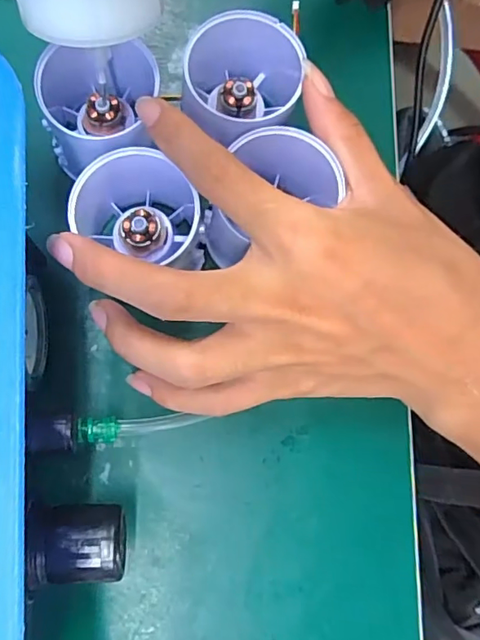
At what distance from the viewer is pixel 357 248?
187mm

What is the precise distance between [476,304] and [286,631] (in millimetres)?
153

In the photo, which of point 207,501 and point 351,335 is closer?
point 351,335

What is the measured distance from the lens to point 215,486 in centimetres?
23.6

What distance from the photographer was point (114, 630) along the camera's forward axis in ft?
0.726

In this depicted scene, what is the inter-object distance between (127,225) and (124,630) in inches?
6.67

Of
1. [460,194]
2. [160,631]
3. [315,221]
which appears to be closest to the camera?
[315,221]

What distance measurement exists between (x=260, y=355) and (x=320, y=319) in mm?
25

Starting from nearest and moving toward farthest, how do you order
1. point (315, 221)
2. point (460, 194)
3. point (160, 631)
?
point (315, 221) < point (160, 631) < point (460, 194)

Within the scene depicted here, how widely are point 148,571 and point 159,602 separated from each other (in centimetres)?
1.2

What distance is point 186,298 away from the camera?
0.176 metres

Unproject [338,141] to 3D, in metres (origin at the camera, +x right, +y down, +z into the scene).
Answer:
(0.037, -0.070, 0.209)

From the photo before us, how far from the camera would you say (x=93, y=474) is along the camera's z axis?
0.753 ft

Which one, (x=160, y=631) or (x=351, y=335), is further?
(x=160, y=631)

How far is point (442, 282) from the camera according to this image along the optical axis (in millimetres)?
197

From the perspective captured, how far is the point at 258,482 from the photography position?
0.782 feet

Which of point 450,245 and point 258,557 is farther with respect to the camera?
point 258,557

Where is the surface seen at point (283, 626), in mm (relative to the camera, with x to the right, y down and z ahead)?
(17, 127, 229)

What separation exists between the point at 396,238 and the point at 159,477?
0.140 meters

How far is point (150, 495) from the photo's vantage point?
0.759ft

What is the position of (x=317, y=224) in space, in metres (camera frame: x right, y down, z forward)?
(0.026, -0.033, 0.184)

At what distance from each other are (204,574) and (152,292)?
12.9 cm

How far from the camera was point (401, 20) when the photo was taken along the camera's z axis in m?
0.589
